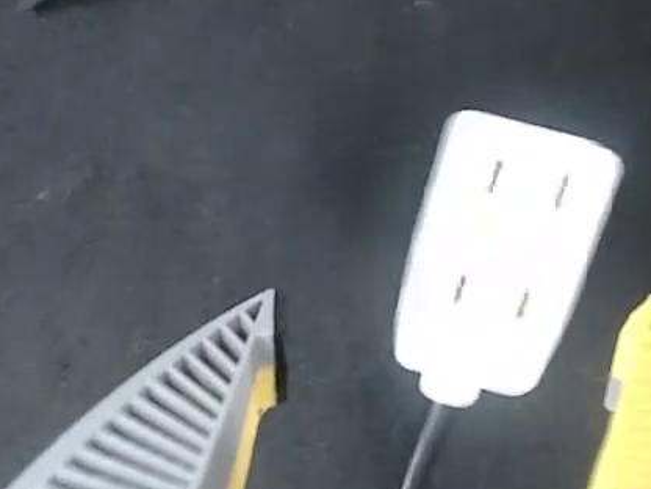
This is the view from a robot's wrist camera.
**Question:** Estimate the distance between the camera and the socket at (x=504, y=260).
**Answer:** around 13.8 centimetres

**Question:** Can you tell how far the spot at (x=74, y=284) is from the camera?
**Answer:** around 15.4 centimetres

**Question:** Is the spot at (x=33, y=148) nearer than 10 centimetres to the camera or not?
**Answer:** no

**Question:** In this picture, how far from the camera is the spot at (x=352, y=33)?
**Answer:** around 13.9 centimetres

